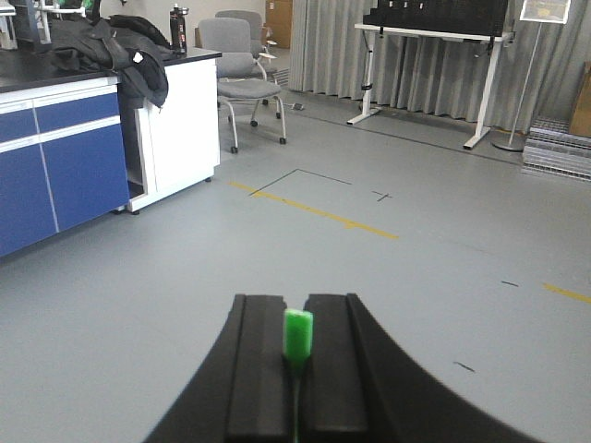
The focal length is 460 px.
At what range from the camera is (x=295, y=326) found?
93 millimetres

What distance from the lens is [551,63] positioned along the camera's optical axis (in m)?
3.673

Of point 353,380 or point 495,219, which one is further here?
point 495,219

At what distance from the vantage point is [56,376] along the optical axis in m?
1.416

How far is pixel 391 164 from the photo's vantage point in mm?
3165

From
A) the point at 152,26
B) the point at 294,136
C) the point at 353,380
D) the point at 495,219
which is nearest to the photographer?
the point at 353,380

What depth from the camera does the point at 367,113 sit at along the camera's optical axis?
4.189m

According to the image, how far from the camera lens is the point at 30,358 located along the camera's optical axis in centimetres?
147.7

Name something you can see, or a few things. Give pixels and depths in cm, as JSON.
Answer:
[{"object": "green spoon", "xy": [297, 333], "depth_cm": 9.7}]

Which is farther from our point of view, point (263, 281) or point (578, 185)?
point (578, 185)

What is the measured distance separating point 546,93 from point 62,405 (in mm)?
3990

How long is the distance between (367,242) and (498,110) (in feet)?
8.124

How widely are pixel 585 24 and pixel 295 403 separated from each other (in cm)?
430.8

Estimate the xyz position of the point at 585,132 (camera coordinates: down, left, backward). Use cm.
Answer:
(-52.1, -204.1, -322.1)

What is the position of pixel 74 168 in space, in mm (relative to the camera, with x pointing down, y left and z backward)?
(-166, 954, -1990)

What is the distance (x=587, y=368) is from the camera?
1533mm

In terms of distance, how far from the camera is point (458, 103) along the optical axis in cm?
409.9

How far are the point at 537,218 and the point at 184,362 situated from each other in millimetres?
2029
